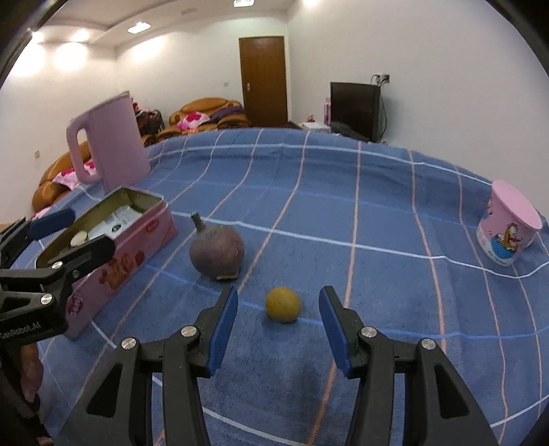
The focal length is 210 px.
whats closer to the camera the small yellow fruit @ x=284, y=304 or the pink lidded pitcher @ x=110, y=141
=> The small yellow fruit is closer to the camera.
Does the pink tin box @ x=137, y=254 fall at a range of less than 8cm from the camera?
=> no
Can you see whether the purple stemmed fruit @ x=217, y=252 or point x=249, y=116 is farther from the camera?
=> It's point x=249, y=116.
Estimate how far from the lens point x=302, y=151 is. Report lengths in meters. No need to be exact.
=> About 0.32m from the camera.
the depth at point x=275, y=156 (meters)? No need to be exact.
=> 0.33m, roughly.
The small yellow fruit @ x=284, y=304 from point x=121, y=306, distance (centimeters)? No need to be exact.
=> ~16cm
